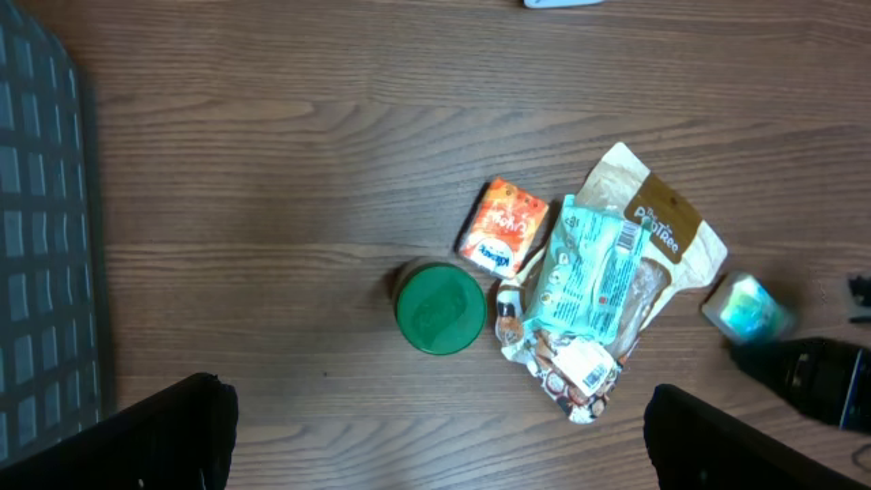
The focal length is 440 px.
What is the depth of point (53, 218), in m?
0.28
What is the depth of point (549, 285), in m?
0.37
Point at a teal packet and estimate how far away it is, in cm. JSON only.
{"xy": [596, 242], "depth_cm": 37.3}
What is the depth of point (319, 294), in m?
0.39
